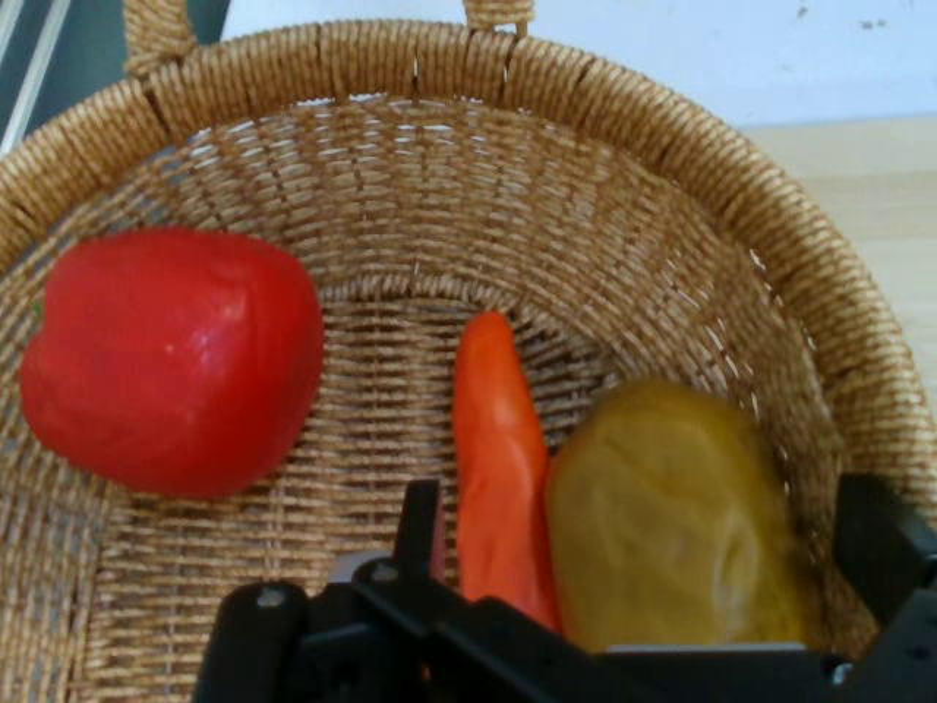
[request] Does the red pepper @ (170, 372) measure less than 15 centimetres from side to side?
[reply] yes
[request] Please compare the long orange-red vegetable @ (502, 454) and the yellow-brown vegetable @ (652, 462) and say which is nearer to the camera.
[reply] The yellow-brown vegetable, by the look of it.
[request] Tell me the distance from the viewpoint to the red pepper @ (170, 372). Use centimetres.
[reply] About 21.6 centimetres.
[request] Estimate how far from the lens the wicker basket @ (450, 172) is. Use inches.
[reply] Depth: 10.8 inches.
